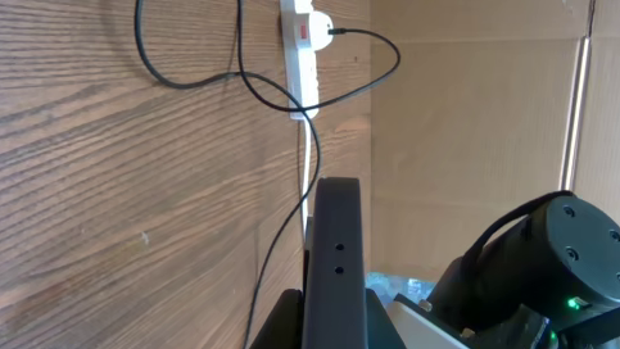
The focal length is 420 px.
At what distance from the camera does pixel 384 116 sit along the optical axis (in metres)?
1.00

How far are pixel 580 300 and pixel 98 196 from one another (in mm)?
323

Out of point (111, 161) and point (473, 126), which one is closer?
point (111, 161)

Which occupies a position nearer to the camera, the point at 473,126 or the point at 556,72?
the point at 556,72

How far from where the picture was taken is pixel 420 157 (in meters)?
0.99

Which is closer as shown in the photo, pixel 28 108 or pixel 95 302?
pixel 28 108

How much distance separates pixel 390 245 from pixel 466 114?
0.38 metres

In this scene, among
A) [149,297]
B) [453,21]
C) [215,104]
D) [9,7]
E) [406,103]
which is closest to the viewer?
[9,7]

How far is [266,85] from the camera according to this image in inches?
21.60

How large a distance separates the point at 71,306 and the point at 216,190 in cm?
18.8

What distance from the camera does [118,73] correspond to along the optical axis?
1.097ft

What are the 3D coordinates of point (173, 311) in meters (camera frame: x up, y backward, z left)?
(-0.135, -0.417, 0.134)

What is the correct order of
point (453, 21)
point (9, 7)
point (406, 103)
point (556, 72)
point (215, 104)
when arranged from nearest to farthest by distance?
1. point (9, 7)
2. point (215, 104)
3. point (556, 72)
4. point (453, 21)
5. point (406, 103)

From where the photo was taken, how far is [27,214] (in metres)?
0.28

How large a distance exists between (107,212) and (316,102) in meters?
0.38

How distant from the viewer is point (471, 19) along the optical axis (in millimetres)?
873

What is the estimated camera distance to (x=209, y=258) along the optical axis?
465 millimetres

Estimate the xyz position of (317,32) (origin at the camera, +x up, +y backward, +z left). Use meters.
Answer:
(0.191, -0.558, -0.011)

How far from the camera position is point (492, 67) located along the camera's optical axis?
88.0 centimetres

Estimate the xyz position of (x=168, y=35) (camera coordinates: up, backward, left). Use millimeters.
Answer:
(128, -381, 129)

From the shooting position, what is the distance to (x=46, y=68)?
281 millimetres

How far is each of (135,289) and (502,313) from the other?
0.970 feet

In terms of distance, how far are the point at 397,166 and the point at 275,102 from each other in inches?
20.54
